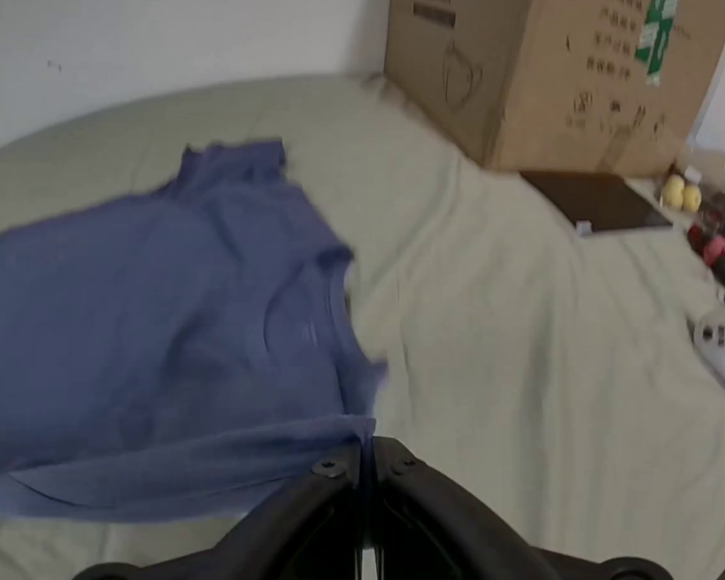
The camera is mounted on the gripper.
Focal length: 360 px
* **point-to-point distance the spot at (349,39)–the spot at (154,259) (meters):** 0.830
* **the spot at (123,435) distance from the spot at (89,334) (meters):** 0.112
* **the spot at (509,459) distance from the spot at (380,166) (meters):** 0.416
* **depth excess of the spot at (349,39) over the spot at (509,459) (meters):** 0.592
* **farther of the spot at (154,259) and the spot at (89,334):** spot at (154,259)
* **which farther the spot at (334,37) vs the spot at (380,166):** spot at (334,37)
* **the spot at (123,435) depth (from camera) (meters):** 0.217
